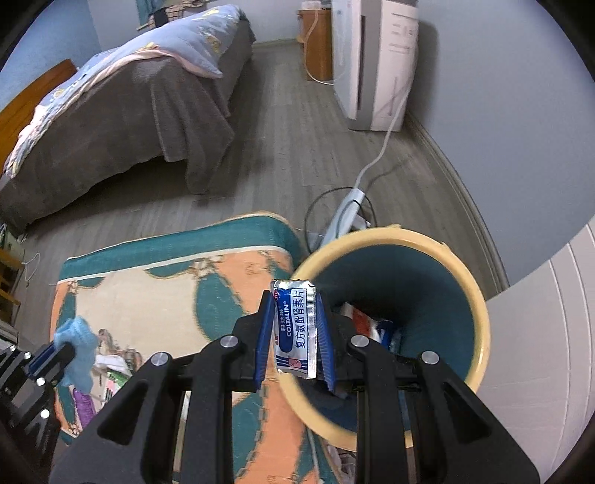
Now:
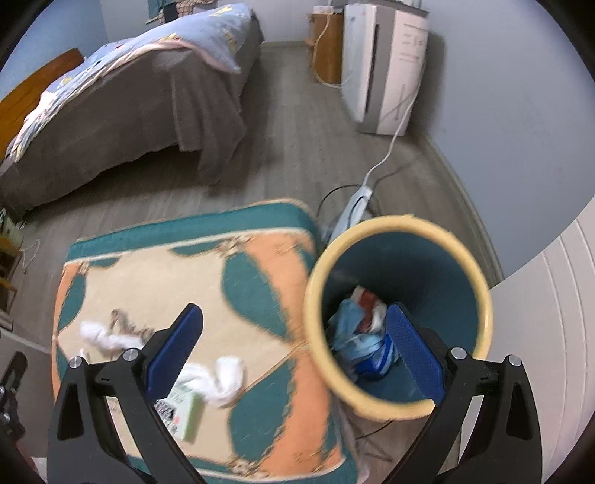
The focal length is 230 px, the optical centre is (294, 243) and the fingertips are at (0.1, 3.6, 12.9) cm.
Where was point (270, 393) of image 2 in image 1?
[242, 419]
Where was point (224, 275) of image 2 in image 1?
[197, 297]
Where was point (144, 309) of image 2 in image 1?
[126, 330]
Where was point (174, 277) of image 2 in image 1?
[151, 298]
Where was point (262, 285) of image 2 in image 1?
[234, 308]
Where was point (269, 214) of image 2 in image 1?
[242, 231]
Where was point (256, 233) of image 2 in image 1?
[228, 252]
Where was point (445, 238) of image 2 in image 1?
[437, 250]
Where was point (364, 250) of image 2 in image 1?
[349, 265]
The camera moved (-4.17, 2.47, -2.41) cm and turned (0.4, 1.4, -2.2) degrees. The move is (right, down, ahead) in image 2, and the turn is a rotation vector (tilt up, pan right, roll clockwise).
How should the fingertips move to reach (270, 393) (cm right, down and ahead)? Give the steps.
Same point in image 1: (242, 419)
Lens distortion: too large to triangulate
Depth by eye ≈ 21.0 cm
Right of the camera ≈ -2.6 cm
Down from the camera ≈ 16.3 cm
From the fingertips = (right, down, depth) - fingertips = (-2.6, 16.3, 21.0) - (0.1, 3.6, 12.9) = (-2.7, 12.7, 8.1) cm
Between the fingers? no
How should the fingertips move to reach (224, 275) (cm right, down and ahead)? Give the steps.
Same point in image 1: (197, 297)
Lens distortion: too large to triangulate
Depth by eye ≈ 29.1 cm
Right of the camera ≈ -9.3 cm
Down from the camera ≈ 4.2 cm
From the fingertips = (right, down, depth) - fingertips = (-9.3, 4.2, 29.1) - (0.1, 3.6, 12.9) = (-9.4, 0.6, 16.2) cm
Between the fingers? no
